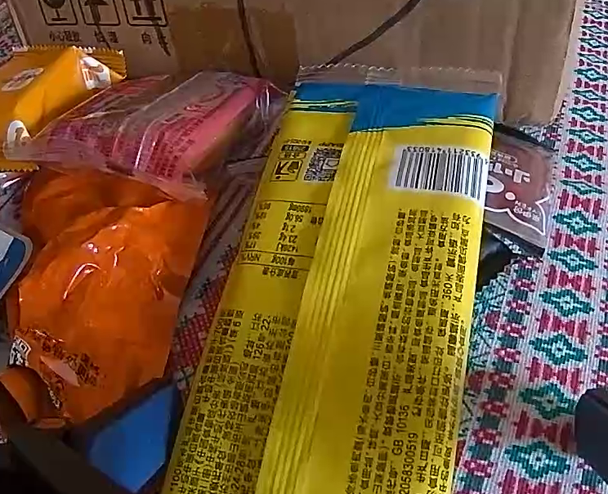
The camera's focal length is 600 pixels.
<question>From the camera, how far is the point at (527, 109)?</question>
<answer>20.8 cm.</answer>
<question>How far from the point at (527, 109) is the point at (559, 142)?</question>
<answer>2.8 cm.</answer>
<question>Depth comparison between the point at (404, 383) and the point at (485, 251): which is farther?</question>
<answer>The point at (485, 251).</answer>
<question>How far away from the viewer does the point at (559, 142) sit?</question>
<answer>22.6 cm.</answer>
